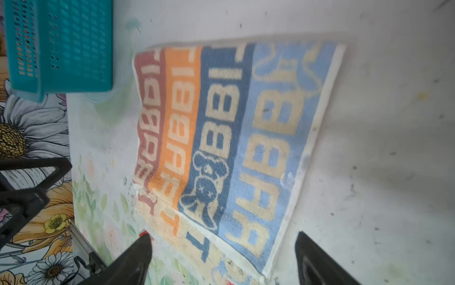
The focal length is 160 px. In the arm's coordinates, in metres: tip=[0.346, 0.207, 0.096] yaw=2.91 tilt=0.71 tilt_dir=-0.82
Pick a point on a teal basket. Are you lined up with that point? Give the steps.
Teal basket: at (57, 33)
Going straight down, the gripper lands at: (267, 198)
Offset right in the picture ~ -0.287 m
Offset up in the picture ~ 0.196 m
Picture right, in the arm's axes = (cos(yaw), sin(yaw)) = (cos(2.91), sin(2.91)) = (-0.973, 0.230)
Picture up, in the arm's axes = (-sin(yaw), cos(yaw)) = (-0.230, -0.973)
Move = offset right * picture right + offset up * picture up = -0.287 * (-0.973, 0.230) + 0.196 * (-0.230, -0.973) = (0.234, -0.257) m
New position = tip + move = (0.346, 0.207) + (0.234, -0.257) = (0.580, -0.050) m
Distance to move = sqrt(0.234**2 + (-0.257)**2) = 0.348 m
Lined up (within 0.02 m)? 0.348 >= 0.02, so no
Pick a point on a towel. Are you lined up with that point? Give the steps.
Towel: at (234, 102)
Going straight down, the gripper lands at: (267, 198)
Offset right in the picture ~ -0.038 m
Offset up in the picture ~ 0.090 m
Picture right, in the arm's axes = (cos(yaw), sin(yaw)) = (cos(2.91), sin(2.91)) = (-0.973, 0.230)
Picture up, in the arm's axes = (-sin(yaw), cos(yaw)) = (-0.230, -0.973)
Move = offset right * picture right + offset up * picture up = -0.038 * (-0.973, 0.230) + 0.090 * (-0.230, -0.973) = (0.016, -0.096) m
New position = tip + move = (0.346, 0.207) + (0.016, -0.096) = (0.362, 0.111) m
Distance to move = sqrt(0.016**2 + (-0.096)**2) = 0.097 m
Lined up (within 0.02 m)? 0.097 >= 0.02, so no
